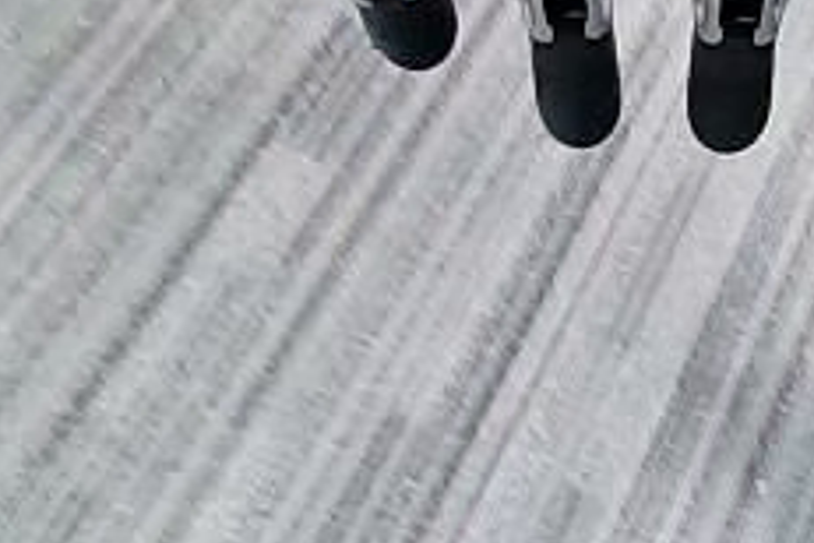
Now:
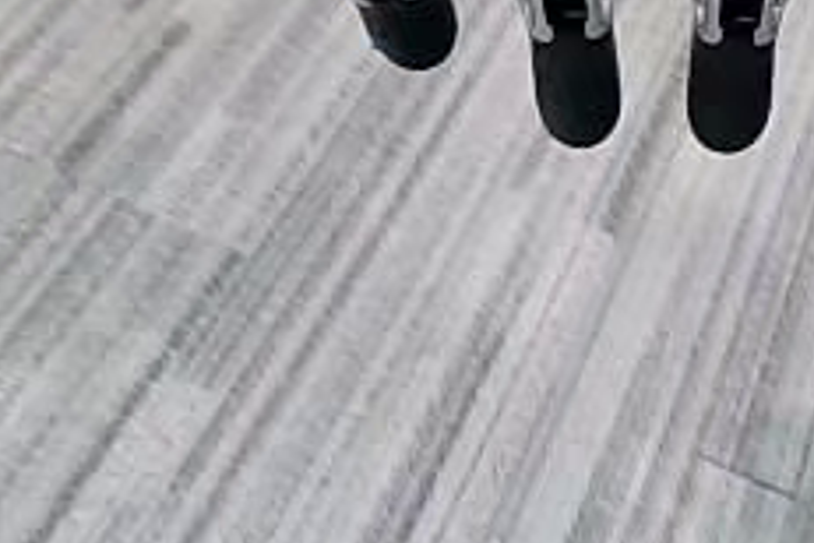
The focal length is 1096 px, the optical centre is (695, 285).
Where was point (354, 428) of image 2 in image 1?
[473, 214]
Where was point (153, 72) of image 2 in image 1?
out of view
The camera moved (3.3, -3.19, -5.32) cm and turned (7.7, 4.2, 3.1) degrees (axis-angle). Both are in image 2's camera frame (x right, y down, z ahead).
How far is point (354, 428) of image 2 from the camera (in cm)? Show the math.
Same point in image 1: (473, 214)
Lens distortion: small
Corrected for the turn = (473, 214) rotated by (-7.7, -4.2, -3.1) degrees = (388, 376)
Parallax in y = 376 − 428 = -52 px
Pixels from centre = 376 − 285 = 91 px
Depth = (focal length × move down − pixels from centre × move ahead) ÷ parallax = (1096 × (-3.19) − 91 × (-5.32)) ÷ (-52) = (-3496.24 − (-484.12)) ÷ (-52) = -3012.12 ÷ (-52) = 57.9 cm
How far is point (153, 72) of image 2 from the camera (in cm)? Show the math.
Same point in image 1: out of view, so can't triangulate
Depth by eye ≈ 63.1 cm
